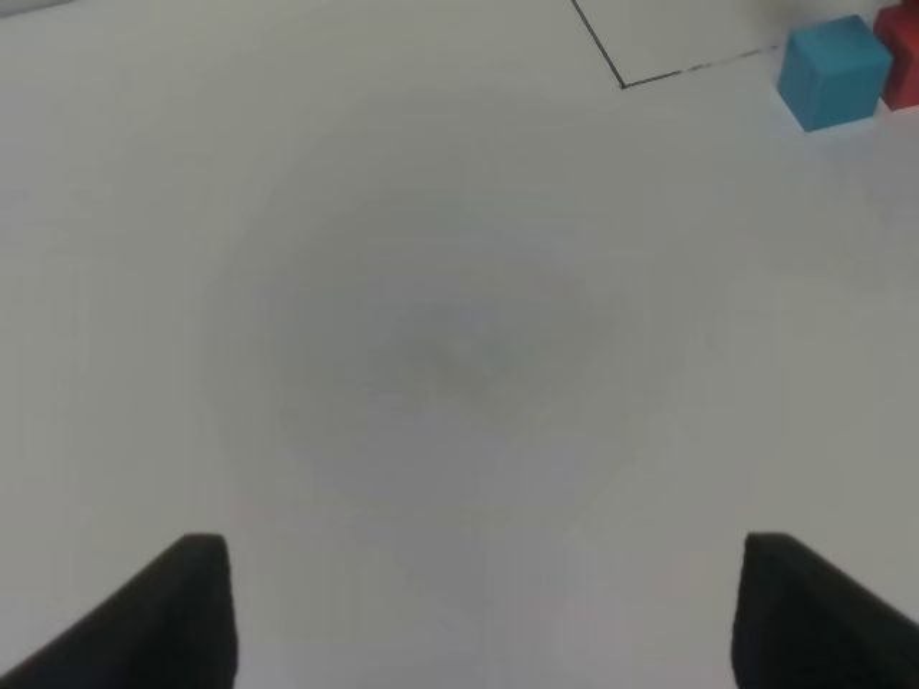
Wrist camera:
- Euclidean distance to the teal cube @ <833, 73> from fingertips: 38.1cm.
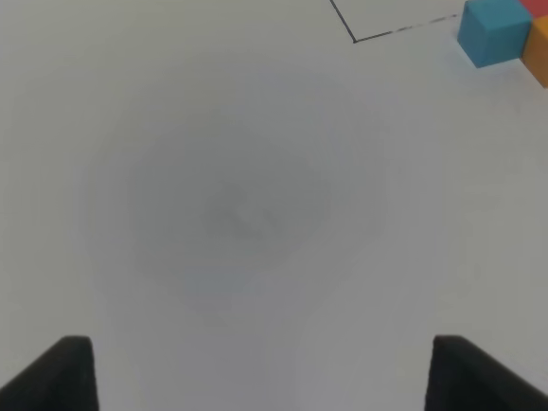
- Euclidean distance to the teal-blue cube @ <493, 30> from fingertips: 38.1cm.
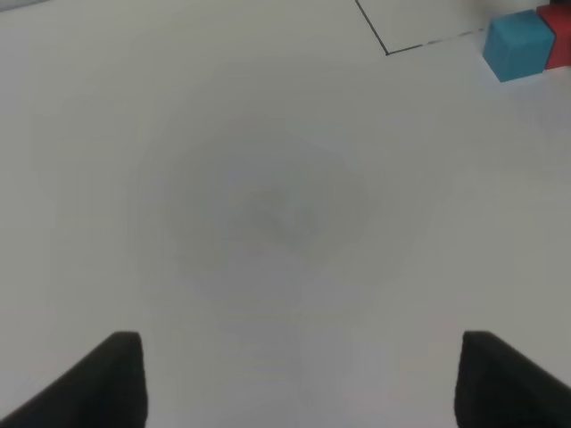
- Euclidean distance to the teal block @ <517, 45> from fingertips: 38.2cm.
